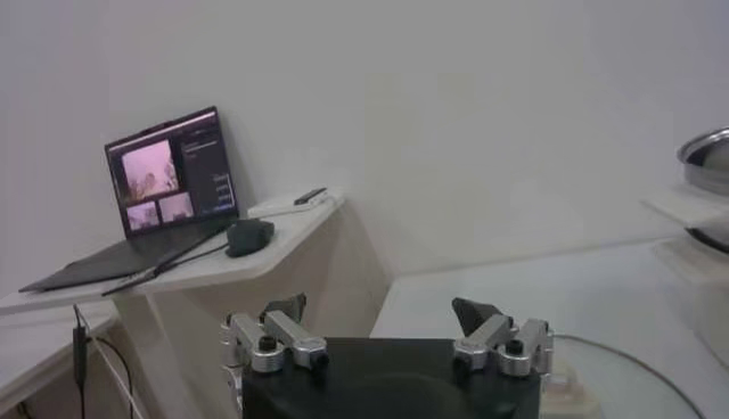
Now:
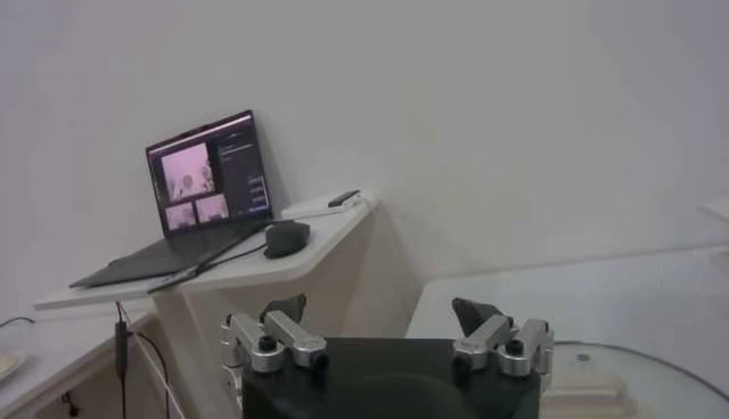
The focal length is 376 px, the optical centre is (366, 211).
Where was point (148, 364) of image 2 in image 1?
[110, 371]
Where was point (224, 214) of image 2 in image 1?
[189, 213]
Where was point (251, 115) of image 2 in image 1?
[215, 111]
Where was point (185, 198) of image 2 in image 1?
[147, 197]
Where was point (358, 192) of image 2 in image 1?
[324, 190]
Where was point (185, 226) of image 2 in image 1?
[147, 225]
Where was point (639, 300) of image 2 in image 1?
[593, 291]
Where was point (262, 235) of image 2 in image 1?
[225, 234]
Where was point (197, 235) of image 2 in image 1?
[160, 234]
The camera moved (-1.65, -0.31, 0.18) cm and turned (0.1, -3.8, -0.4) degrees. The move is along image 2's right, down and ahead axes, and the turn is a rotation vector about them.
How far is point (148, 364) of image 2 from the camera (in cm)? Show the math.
Same point in image 1: (110, 371)
Lens distortion: small
With the camera's turn undone = (110, 371) rotated by (-0.1, 3.8, 0.4) degrees = (144, 364)
Parallax in x = 144 - 148 = -4 px, too small to triangulate
Estimated depth: about 121.7 cm
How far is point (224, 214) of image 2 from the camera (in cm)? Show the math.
Same point in image 1: (189, 213)
Lens distortion: small
With the camera's turn undone = (189, 213) rotated by (-0.1, 3.8, 0.4) degrees = (219, 212)
Parallax in x = 219 - 224 = -5 px, too small to triangulate
Estimated depth: about 88.8 cm
